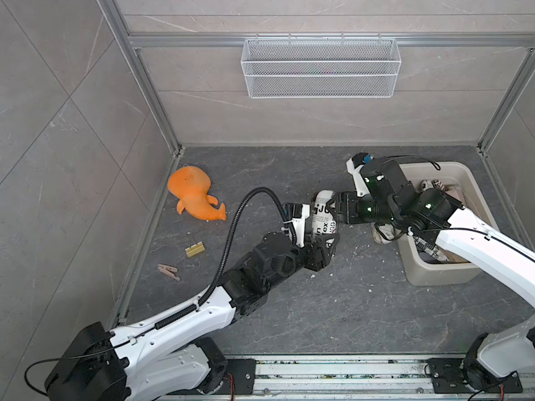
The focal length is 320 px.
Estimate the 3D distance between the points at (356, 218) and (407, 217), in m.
0.146
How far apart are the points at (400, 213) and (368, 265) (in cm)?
43.6
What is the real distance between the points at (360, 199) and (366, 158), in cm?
8.6
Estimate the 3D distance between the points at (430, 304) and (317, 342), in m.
0.317
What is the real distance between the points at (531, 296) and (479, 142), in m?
0.943
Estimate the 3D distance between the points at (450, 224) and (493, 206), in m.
0.685
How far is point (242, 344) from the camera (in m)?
0.801
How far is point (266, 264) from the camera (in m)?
0.574
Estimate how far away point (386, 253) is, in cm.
95.0
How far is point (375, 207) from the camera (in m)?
0.617
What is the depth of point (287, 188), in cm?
110.3
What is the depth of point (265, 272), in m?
0.590
